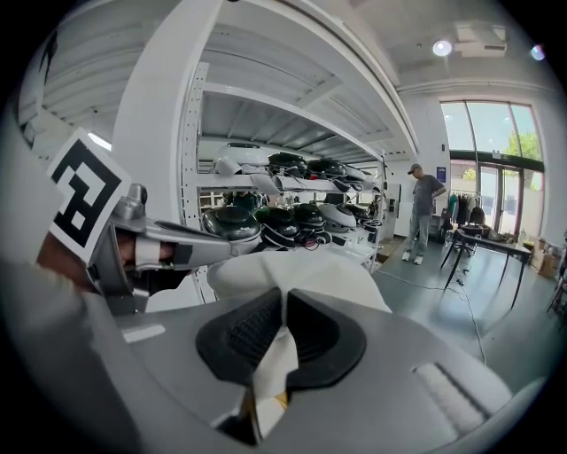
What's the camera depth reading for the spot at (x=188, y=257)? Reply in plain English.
As far as I can tell, the spot at (x=188, y=257) is 11.0 centimeters from the camera.
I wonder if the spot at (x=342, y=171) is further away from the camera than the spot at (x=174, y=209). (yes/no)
Yes
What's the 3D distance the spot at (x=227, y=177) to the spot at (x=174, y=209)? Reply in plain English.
The distance of the spot at (x=227, y=177) from the spot at (x=174, y=209) is about 23.3 centimeters.
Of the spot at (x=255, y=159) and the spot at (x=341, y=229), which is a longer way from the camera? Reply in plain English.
As for the spot at (x=255, y=159) and the spot at (x=341, y=229), the farther away is the spot at (x=341, y=229).
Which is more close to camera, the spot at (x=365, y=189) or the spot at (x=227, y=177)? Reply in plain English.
For the spot at (x=365, y=189) versus the spot at (x=227, y=177), closer to the camera is the spot at (x=227, y=177).
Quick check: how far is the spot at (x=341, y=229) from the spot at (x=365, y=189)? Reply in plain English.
distance from the spot at (x=341, y=229) to the spot at (x=365, y=189) is roughly 41.2 centimeters
